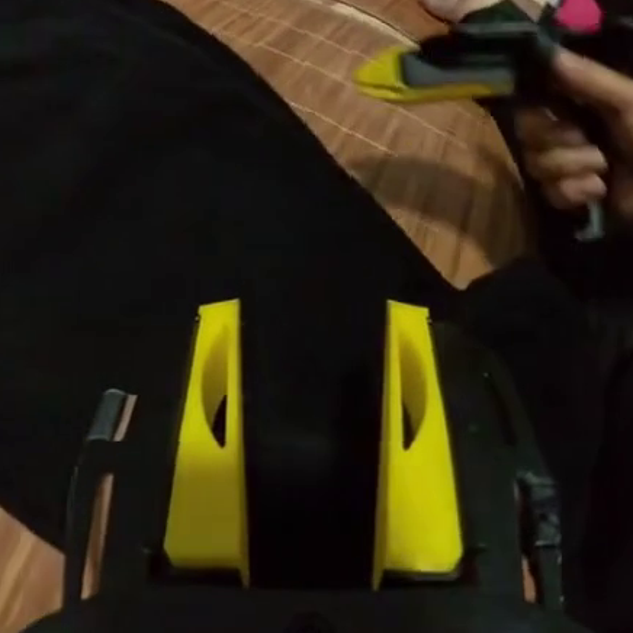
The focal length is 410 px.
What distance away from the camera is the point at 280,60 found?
42.3 centimetres

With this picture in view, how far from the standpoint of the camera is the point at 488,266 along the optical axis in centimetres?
37.7

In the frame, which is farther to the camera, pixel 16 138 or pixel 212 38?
pixel 212 38

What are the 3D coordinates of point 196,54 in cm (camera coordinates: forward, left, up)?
(36.9, 12.5, 27.6)

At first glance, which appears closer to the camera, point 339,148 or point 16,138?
point 16,138

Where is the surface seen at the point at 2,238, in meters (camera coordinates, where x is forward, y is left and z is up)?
(0.243, 0.229, 0.057)

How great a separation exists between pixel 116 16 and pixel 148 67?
127mm

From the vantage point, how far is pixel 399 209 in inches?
14.68

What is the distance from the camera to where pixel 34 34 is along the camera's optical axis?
32.4 cm

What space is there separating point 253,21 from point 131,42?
17.1 centimetres

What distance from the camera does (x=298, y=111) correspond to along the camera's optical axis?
1.293 ft

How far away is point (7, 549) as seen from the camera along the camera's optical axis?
0.184 m

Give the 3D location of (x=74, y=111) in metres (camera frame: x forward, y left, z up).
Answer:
(0.301, 0.215, 0.183)

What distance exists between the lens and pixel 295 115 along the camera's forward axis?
380 millimetres

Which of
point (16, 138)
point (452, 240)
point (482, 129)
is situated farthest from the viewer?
point (482, 129)

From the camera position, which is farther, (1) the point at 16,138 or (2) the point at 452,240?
(2) the point at 452,240

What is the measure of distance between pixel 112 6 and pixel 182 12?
0.091 meters

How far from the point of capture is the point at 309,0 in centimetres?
50.8

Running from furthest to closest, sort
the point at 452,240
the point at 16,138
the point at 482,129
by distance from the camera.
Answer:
the point at 482,129 → the point at 452,240 → the point at 16,138

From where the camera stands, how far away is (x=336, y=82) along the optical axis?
1.411 ft

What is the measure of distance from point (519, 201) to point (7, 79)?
568 mm

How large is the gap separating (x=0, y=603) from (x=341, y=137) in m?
0.479

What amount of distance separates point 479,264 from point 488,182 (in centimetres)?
12.6
